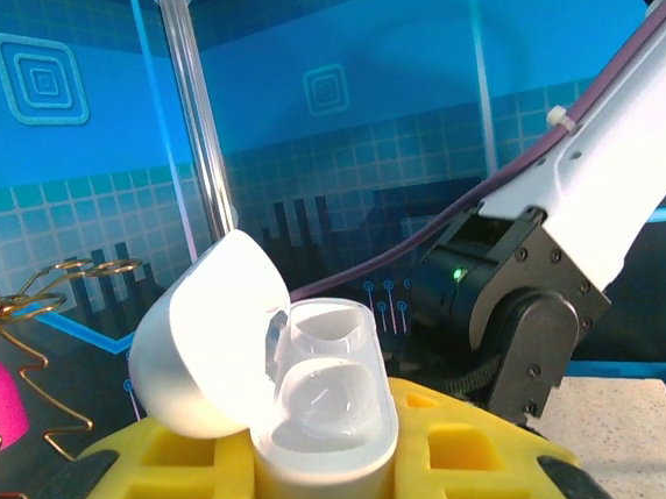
Of the pair point column 139, row 243 and the open charging case at column 325, row 415, the one farther out is point column 139, row 243.
From where the picture was taken, point column 489, row 68 is about 65.2 centimetres away.
The estimated depth of point column 348, row 227 from the camera is 79.9 centimetres.
Of point column 212, row 323 and point column 504, row 150, the one in front from the camera's view is point column 212, row 323.
Out of point column 544, row 59 and point column 389, row 199, closest to the camera is point column 544, row 59.
The Euclidean distance from point column 212, row 323 to the open charging case at column 325, row 415 measures 2.1 centimetres.
